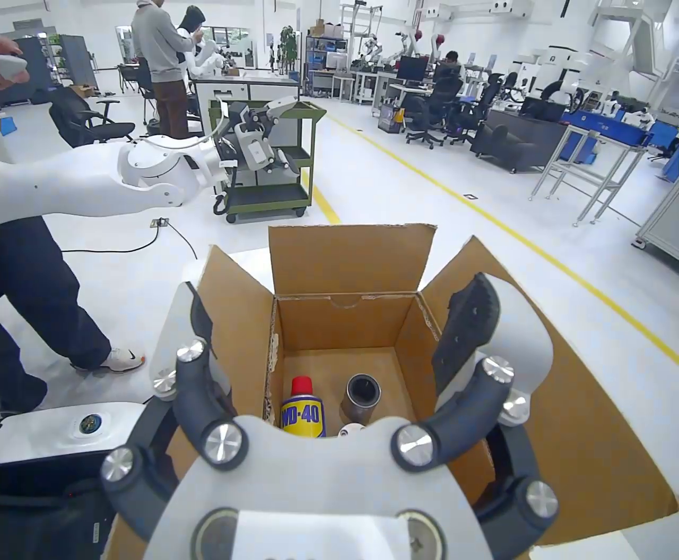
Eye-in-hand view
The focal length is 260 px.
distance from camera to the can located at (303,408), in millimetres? About 357 mm.
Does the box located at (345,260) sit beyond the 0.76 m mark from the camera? No.
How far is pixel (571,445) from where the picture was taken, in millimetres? About 181 mm.
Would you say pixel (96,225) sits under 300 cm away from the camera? Yes.
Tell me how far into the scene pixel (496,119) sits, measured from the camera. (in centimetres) About 332.6 cm.
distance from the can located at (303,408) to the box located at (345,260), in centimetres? About 21.7 cm.
